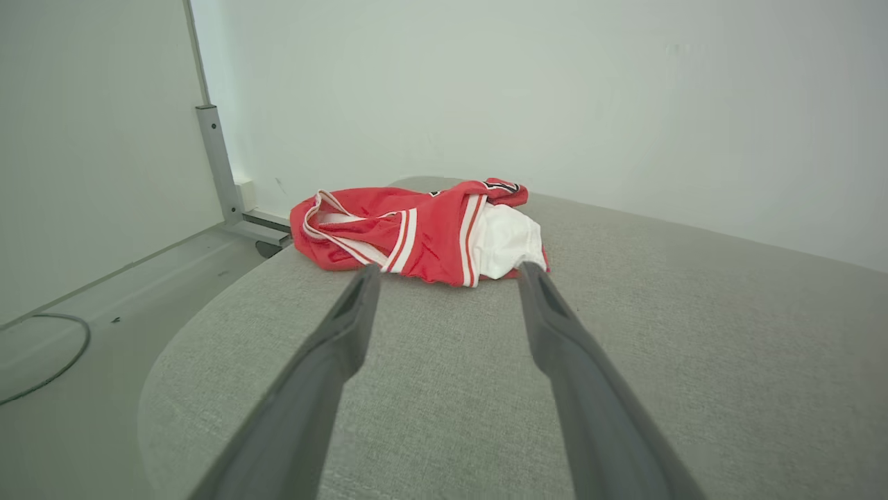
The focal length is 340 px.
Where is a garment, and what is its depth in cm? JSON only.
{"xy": [451, 237], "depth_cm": 30.0}
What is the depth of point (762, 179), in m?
0.571
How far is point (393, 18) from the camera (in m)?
0.651
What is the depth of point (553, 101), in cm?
62.6
